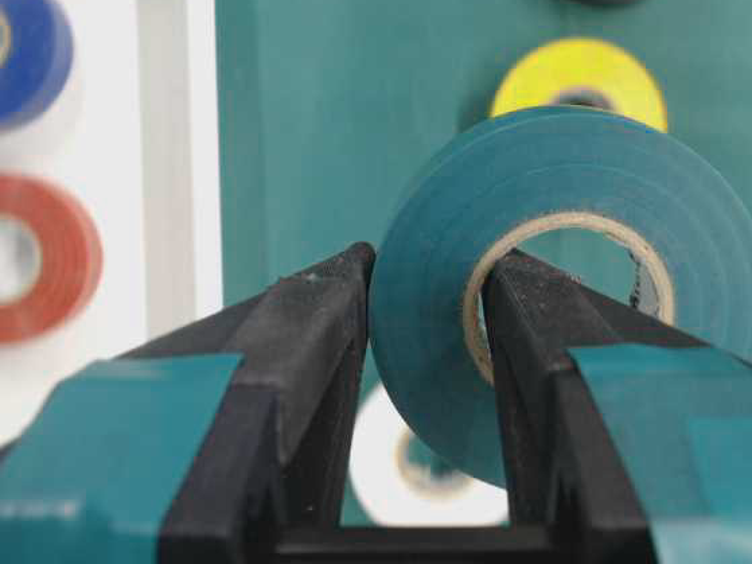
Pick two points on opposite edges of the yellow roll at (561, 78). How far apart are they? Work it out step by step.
Physical size ≈ 6.6 cm
Endpoints: (507, 73), (658, 88)
Size in the image = sqrt((658 - 507)^2 + (88 - 73)^2) = 152 px
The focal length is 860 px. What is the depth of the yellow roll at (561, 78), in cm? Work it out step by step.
Depth = focal length * physical size / size in the image = 860 * 6.6 / 152 = 37.3 cm
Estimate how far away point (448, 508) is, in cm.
37.0
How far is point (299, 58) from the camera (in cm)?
38.9
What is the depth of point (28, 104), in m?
0.36
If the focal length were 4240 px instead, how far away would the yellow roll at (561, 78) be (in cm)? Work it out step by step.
Depth = focal length * physical size / size in the image = 4240 * 6.6 / 152 = 184.1 cm
